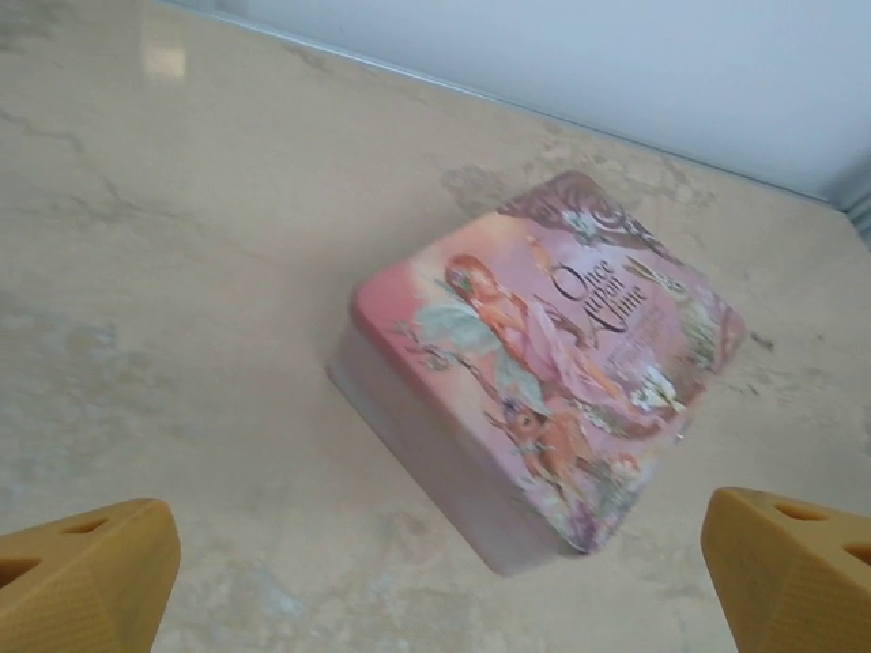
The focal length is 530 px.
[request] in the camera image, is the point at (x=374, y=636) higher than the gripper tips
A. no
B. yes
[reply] A.
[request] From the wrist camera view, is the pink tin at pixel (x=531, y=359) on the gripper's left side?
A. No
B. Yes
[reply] A.
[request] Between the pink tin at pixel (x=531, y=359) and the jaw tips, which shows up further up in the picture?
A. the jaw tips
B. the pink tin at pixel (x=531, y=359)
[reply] B.
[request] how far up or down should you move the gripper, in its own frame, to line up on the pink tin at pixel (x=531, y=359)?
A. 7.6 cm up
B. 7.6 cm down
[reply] B.
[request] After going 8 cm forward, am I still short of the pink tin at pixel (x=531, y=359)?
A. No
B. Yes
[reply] B.
